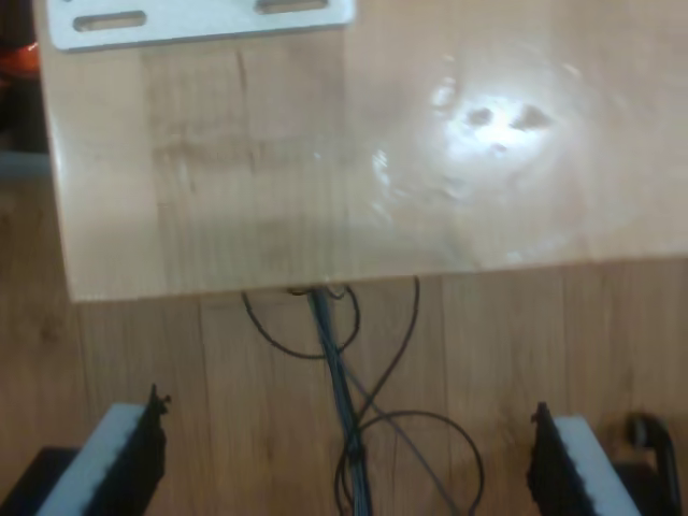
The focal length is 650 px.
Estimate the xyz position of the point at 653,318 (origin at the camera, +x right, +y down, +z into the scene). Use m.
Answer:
(0.466, 0.098, 1.021)

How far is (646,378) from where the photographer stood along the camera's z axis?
103.4 cm

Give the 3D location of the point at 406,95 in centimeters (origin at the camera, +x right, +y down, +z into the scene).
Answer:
(2.4, -6.9, 28.4)

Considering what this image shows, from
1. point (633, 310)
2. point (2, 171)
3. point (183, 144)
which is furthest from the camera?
point (633, 310)

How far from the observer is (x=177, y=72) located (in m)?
0.279

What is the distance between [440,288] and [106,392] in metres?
0.545

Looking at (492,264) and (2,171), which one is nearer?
(492,264)

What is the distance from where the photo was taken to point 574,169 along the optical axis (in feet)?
0.956

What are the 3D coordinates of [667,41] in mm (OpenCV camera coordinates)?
(135, -92, 281)

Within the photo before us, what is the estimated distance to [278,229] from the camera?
292mm

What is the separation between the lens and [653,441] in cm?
101.0

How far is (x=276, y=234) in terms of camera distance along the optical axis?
0.293 meters

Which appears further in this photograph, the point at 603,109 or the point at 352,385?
the point at 352,385

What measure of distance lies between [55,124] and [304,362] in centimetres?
78.4

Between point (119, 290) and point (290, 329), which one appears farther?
point (290, 329)

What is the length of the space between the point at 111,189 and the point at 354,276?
113mm

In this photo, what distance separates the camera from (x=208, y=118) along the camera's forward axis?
11.16 inches

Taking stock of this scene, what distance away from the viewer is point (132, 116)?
0.282 meters

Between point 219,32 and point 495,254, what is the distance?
0.152 meters

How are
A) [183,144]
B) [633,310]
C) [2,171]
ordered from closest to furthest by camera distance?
1. [183,144]
2. [2,171]
3. [633,310]

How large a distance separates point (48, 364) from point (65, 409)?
7.5 cm

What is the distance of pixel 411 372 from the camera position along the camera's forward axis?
3.416 ft

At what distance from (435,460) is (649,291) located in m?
0.426
